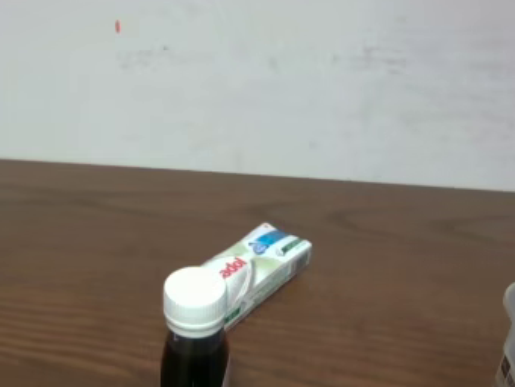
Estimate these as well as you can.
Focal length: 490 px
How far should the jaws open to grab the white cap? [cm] 2.9 centimeters
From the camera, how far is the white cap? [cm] 23.1 centimeters
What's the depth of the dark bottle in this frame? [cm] 23.4 centimeters
